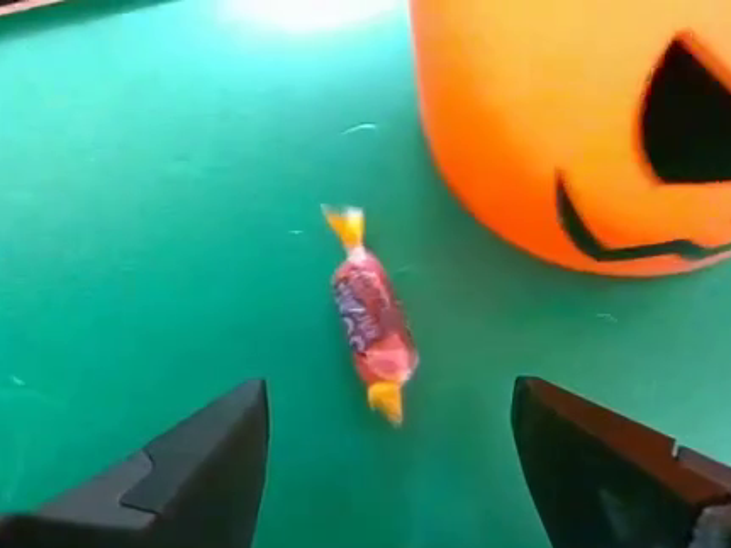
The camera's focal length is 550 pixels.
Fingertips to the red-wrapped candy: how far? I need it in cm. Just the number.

3.3

